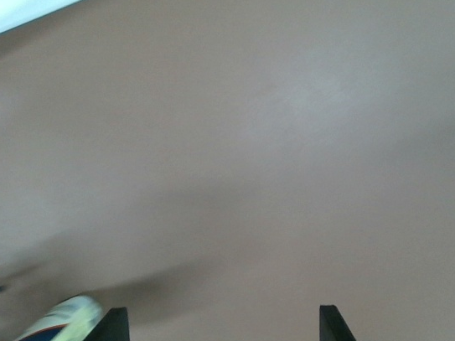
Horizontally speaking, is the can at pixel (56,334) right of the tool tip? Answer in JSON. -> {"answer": false}
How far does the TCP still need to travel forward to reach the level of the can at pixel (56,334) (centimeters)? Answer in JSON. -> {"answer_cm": 22.3}
